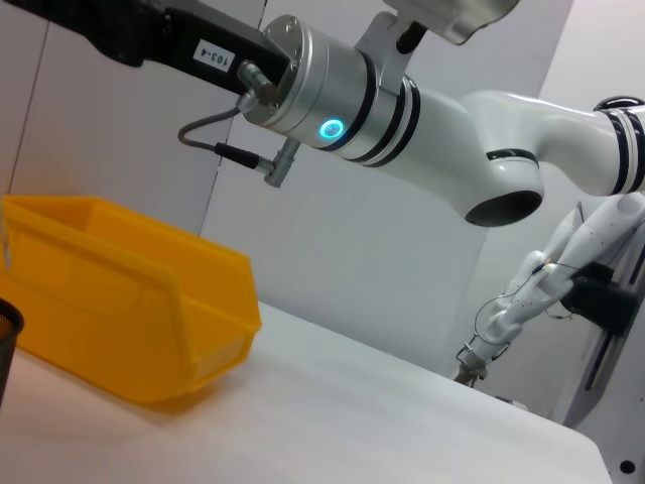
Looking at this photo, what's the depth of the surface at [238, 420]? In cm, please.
52.7

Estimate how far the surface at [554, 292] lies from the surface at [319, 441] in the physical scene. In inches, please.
58.7

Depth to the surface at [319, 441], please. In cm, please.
53.8

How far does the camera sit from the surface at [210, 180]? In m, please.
0.907

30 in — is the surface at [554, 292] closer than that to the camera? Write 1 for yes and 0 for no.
0

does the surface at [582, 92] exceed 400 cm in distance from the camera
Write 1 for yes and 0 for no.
0

